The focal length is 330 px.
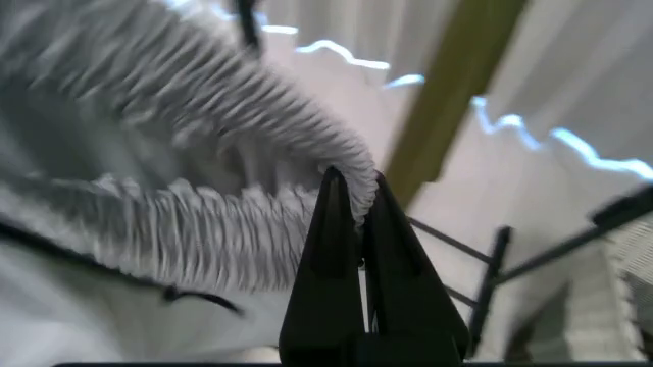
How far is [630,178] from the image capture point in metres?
1.137

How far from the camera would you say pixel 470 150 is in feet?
3.916

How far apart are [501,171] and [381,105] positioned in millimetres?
503

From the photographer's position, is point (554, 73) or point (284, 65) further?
point (284, 65)

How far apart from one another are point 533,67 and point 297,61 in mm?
875

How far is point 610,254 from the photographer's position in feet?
1.779

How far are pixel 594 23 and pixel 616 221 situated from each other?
0.635m

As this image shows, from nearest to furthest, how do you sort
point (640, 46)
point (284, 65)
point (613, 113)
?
point (640, 46) < point (613, 113) < point (284, 65)

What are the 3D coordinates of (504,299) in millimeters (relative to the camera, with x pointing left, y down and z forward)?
(-519, 330, 934)

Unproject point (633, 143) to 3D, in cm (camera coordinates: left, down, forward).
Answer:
(-102.8, -13.7, 107.2)

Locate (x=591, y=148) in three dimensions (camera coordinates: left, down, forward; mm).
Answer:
(-964, -130, 1165)

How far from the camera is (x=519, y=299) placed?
933 millimetres

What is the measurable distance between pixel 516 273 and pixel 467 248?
216 millimetres

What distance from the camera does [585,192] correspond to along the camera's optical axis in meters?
1.111

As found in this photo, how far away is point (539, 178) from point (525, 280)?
38.5 centimetres

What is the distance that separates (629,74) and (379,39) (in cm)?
78.8

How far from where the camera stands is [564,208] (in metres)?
1.081

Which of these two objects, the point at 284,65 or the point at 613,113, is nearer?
the point at 613,113

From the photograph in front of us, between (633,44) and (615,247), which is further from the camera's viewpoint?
(633,44)

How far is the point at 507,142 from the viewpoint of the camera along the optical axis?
1.214m

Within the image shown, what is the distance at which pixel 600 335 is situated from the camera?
1.692 feet

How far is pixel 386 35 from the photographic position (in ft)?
4.072

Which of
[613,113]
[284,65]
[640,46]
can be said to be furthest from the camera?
[284,65]
